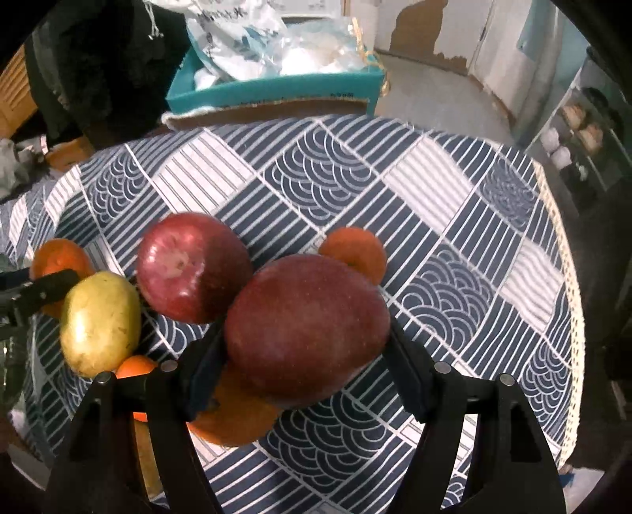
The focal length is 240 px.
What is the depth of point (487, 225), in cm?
18.4
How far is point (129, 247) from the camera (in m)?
0.176
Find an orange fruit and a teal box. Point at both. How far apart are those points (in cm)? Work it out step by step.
Orange fruit: at (354, 247), depth ~ 14.2 cm
Teal box: at (363, 84), depth ~ 30.7 cm
Gap across the image ~ 27.0 cm
Depth gap = 30.7 - 14.2 = 16.5 cm
Straight-line distance = sqrt(gap across the image**2 + depth gap**2) = sqrt(27.0**2 + 16.5**2) = 31.6 cm
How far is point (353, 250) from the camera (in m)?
0.141
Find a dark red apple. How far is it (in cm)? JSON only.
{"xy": [194, 266], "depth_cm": 11.7}
